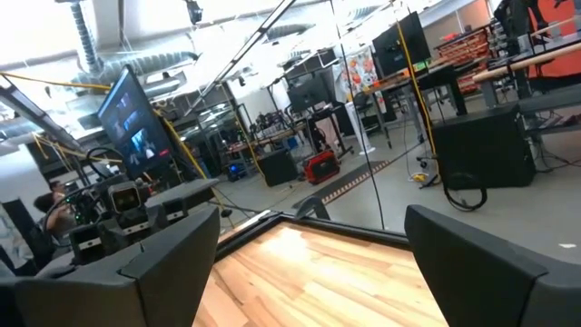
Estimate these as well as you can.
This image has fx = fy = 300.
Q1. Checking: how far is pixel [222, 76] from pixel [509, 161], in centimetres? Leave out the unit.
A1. 459.9

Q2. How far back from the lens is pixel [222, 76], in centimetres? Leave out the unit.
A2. 537.2

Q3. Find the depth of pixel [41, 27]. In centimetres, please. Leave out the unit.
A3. 336.4

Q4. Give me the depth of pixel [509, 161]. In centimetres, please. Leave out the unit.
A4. 204.0

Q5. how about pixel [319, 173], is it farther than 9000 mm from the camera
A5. No

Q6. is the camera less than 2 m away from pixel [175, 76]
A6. No

